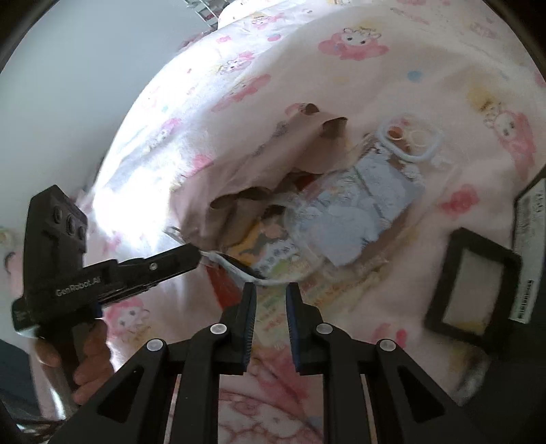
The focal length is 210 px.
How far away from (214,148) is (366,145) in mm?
151

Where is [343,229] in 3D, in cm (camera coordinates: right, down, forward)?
(4.3, -0.2, 12.2)

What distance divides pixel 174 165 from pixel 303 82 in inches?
6.96

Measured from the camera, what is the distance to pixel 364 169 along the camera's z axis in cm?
12.0

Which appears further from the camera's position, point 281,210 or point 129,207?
point 129,207

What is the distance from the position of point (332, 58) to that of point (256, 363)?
31.1 cm

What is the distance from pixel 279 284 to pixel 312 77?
21.0cm

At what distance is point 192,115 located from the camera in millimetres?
263

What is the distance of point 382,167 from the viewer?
117mm

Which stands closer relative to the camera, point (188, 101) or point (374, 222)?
point (374, 222)

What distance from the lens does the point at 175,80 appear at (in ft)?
1.04

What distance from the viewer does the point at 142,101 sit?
0.34 m

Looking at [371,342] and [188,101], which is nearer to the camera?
[371,342]

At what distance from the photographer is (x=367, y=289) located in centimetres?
12.3

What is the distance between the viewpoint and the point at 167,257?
13.6cm

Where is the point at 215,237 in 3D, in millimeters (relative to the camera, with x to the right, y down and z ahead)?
(-46, 4, 170)

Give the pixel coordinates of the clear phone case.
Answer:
[358,212]

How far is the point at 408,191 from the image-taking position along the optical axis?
0.11 metres
